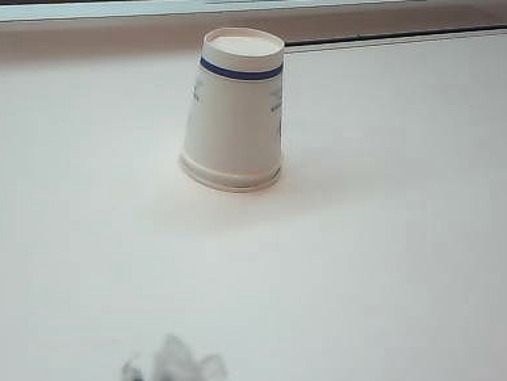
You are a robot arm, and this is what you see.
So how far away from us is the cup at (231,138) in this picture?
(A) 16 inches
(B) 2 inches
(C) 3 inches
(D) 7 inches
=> A
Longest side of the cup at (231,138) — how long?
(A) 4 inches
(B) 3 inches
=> A
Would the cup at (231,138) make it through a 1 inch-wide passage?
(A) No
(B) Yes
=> A
